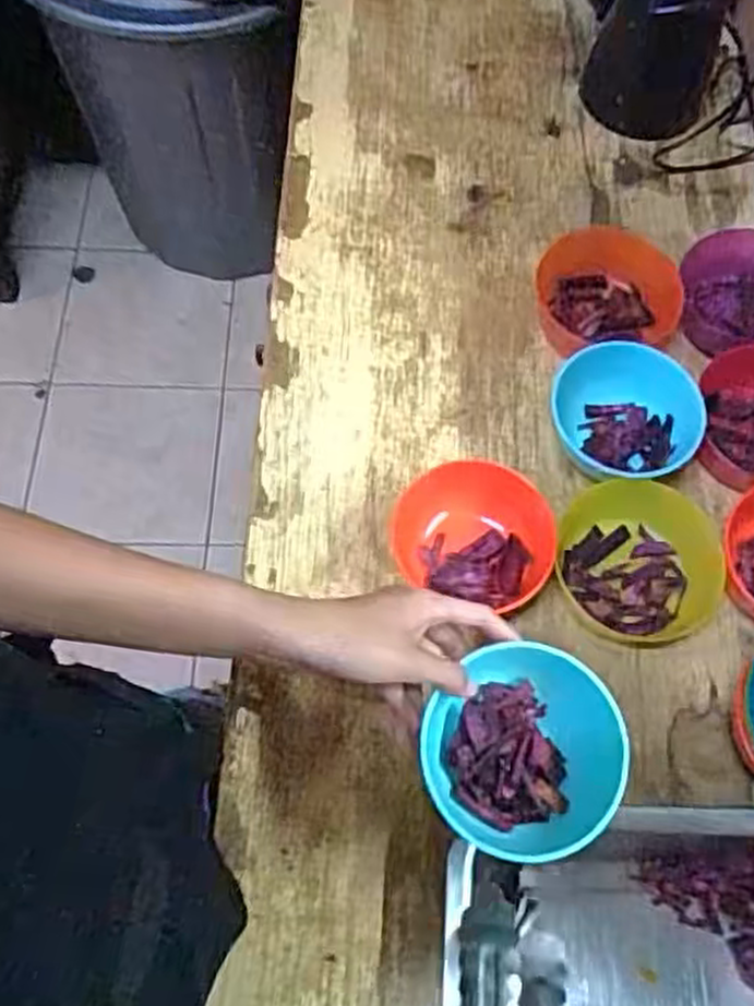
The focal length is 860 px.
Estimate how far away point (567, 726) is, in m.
0.459
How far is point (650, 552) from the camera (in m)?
0.583
